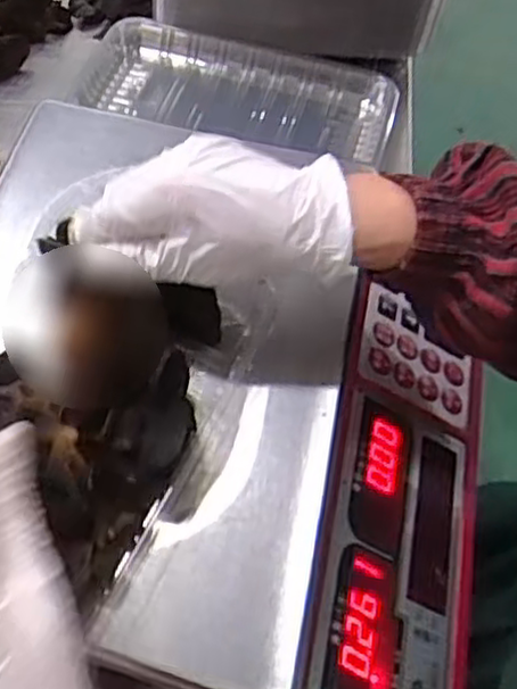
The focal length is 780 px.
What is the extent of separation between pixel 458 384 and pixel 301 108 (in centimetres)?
26.1

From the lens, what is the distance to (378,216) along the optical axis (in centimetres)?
36.3

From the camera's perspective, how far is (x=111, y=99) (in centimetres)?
60.8

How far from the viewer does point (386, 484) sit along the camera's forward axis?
1.443ft

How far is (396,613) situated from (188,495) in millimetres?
119

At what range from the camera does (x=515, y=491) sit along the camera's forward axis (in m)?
0.583

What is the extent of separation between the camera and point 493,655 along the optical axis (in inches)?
19.76

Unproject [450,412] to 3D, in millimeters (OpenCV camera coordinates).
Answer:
(104, 33, 476)

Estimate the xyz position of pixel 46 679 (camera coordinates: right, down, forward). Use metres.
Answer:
(-0.069, 0.104, 0.261)

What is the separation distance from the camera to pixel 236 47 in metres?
0.635

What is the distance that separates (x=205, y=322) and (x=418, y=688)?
0.192m

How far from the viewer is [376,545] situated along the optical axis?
422mm

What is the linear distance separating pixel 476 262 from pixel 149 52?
39.1 cm

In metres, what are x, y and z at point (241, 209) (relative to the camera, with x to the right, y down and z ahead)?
(-0.008, -0.061, 0.344)

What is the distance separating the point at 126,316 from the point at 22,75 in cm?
36.6

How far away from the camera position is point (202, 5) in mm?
623

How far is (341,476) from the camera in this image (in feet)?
1.378

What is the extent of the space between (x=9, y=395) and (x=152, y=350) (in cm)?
8.7
